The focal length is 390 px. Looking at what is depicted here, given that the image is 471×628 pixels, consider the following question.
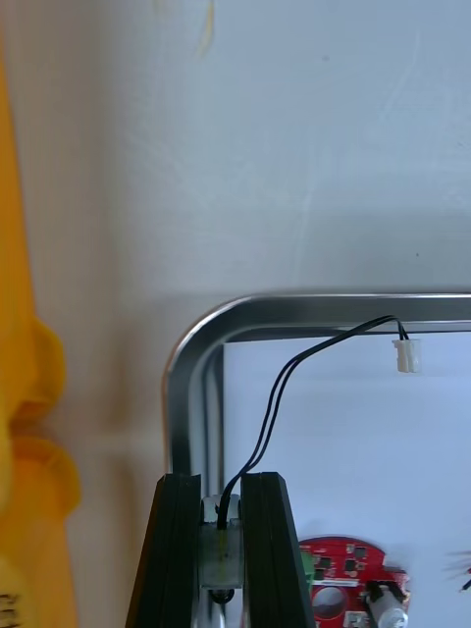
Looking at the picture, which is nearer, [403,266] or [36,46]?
[36,46]

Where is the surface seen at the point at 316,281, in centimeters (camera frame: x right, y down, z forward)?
(3.9, -1.0, 16.8)

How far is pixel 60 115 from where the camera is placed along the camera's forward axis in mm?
147

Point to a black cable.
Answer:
(294,359)

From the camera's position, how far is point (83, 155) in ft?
0.495

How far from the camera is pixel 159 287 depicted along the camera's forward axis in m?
0.166

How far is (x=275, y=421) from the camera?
0.181 m

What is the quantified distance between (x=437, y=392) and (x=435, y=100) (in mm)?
128

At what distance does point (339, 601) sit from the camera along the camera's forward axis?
0.206 m

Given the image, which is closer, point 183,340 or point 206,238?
point 183,340

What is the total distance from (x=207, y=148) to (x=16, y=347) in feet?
0.387

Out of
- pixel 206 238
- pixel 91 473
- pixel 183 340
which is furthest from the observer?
pixel 91 473

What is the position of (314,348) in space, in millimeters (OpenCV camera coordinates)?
(40, 20, 173)

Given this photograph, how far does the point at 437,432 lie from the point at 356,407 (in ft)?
0.148

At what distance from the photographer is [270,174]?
15.6 centimetres

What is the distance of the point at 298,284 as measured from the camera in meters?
0.168

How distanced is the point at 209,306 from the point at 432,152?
0.368ft

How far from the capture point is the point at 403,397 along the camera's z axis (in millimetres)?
183
